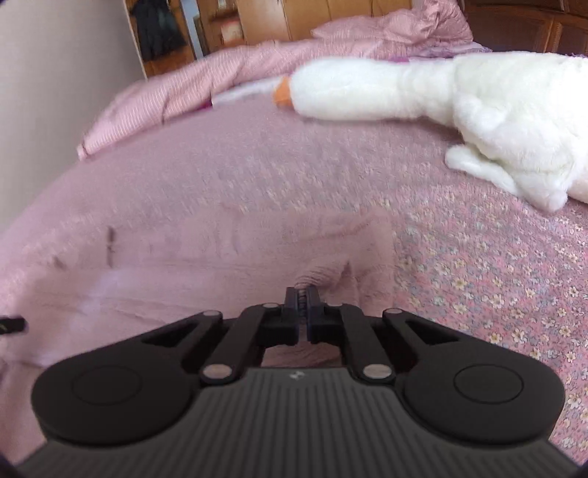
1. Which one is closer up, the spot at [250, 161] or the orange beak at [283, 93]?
The spot at [250, 161]
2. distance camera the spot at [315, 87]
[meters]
0.417 m
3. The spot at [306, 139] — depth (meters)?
0.413 m
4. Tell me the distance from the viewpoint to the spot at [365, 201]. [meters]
0.256 m
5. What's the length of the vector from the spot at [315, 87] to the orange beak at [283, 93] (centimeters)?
11.5 cm
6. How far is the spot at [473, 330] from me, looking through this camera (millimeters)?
138 mm
